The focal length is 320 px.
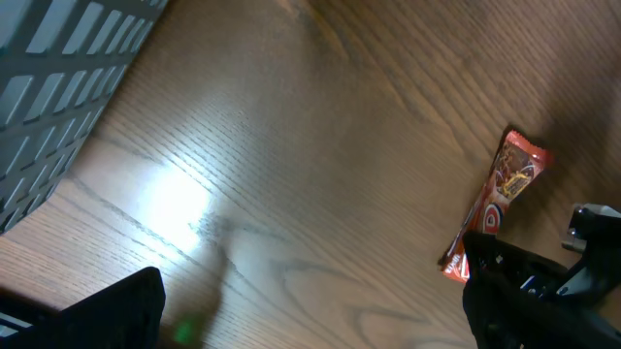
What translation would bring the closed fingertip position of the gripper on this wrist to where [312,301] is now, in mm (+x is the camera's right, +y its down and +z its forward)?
(1, 115, 274)

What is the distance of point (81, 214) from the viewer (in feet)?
0.992

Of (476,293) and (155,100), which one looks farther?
(155,100)

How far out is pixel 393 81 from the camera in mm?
304

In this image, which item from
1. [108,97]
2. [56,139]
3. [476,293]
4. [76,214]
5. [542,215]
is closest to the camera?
[476,293]

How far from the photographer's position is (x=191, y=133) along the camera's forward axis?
0.293 meters

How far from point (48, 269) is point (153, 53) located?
24.3 cm

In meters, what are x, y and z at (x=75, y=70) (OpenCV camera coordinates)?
(-0.131, -0.058, 0.171)

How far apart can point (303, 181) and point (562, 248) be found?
345 mm

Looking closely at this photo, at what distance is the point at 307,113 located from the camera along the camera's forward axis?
302 millimetres

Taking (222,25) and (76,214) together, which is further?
(76,214)

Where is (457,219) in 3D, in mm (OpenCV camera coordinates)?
(166, 51, 360)

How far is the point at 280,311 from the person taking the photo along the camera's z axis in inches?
14.46

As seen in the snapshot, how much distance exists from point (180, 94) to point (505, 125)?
0.327 m

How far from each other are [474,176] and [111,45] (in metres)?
0.352

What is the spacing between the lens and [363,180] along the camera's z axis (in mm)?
331

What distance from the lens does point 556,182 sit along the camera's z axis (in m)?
0.363

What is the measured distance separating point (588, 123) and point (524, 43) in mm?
126

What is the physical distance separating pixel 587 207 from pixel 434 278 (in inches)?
7.17

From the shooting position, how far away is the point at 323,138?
1.021 feet

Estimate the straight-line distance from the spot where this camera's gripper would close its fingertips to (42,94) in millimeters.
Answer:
162

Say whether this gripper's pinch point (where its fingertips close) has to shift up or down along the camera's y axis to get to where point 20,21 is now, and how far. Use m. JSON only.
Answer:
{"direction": "up", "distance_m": 0.089}

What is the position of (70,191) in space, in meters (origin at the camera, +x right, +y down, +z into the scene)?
(-0.229, 0.015, 0.294)

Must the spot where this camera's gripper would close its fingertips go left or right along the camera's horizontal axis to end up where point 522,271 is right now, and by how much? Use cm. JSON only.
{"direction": "right", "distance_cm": 17.0}

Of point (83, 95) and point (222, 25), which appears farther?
point (222, 25)

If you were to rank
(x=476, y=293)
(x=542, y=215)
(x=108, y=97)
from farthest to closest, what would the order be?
(x=542, y=215) > (x=108, y=97) > (x=476, y=293)

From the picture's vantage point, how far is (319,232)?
342 mm
